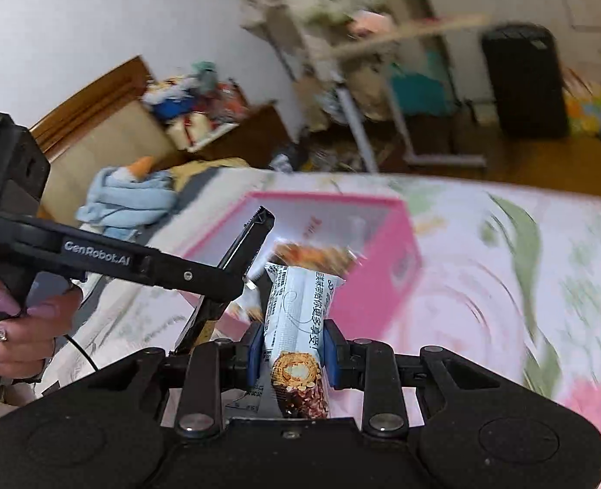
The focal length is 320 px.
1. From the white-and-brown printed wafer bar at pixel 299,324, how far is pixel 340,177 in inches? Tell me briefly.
Estimated: 23.0 in.
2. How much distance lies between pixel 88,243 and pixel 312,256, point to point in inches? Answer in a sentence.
It's about 11.9 in.
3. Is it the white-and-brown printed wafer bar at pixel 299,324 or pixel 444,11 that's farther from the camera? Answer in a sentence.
Pixel 444,11 is further.
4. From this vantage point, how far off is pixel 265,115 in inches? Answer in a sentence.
I'd estimate 54.0 in.
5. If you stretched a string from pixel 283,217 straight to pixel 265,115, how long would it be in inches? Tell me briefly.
Somewhere around 40.1 in.
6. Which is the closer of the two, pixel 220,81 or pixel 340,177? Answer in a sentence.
The nearer one is pixel 340,177.
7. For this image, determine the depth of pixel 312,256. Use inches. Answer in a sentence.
That's 16.4 in.
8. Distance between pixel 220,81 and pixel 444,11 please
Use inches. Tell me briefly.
About 48.1 in.
